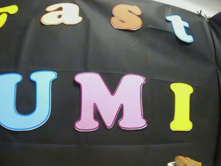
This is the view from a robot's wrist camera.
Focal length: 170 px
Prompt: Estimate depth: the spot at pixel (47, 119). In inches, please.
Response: 27.1 inches.

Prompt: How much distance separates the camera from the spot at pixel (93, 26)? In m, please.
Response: 0.880 metres.

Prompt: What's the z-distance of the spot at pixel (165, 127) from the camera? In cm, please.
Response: 80.2 centimetres.

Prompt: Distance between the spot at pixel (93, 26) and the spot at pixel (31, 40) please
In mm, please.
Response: 327 millimetres.

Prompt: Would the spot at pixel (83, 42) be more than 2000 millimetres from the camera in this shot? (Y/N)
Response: N.

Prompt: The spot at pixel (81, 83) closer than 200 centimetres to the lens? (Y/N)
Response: Y.

